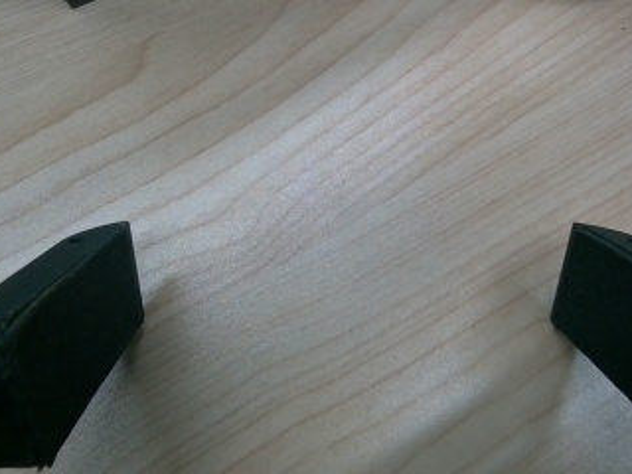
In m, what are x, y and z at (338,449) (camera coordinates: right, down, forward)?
(0.006, 0.054, 0.108)

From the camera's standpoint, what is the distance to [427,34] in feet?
0.538

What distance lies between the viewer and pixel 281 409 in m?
0.110

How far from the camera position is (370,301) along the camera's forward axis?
0.401 feet

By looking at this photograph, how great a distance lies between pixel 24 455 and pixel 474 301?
10.8 centimetres

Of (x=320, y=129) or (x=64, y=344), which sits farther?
(x=320, y=129)

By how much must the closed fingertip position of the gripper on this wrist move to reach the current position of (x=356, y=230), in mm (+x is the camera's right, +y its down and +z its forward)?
(3, -4, 19)

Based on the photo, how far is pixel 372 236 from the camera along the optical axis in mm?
130

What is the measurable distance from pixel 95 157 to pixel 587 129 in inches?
6.46

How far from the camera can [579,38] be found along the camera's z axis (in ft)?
0.540

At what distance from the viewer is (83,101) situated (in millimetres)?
146

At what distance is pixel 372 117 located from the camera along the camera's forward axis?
147mm

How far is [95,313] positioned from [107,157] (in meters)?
0.078

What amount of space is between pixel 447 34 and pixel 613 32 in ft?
0.213

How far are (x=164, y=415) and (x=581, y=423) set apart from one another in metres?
0.107

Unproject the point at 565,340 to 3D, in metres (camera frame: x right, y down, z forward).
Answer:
(0.070, 0.029, 0.121)

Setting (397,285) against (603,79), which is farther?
(603,79)

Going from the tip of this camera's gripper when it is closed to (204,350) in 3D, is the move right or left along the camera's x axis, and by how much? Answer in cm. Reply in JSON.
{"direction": "left", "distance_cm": 3.9}

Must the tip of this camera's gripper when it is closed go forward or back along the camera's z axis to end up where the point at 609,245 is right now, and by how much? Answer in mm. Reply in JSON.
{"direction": "back", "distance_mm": 32}

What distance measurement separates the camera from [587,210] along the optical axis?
0.438ft

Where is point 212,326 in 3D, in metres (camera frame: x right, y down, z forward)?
(-0.029, 0.025, 0.119)

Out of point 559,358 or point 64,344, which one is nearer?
point 64,344

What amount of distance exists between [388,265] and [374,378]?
3.2 cm

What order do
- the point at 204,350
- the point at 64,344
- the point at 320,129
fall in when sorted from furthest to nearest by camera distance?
1. the point at 320,129
2. the point at 204,350
3. the point at 64,344

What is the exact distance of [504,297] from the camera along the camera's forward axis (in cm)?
12.3

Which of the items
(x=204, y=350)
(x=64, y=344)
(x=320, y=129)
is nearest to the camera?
(x=64, y=344)

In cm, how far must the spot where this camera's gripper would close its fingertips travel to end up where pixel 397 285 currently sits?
2.3
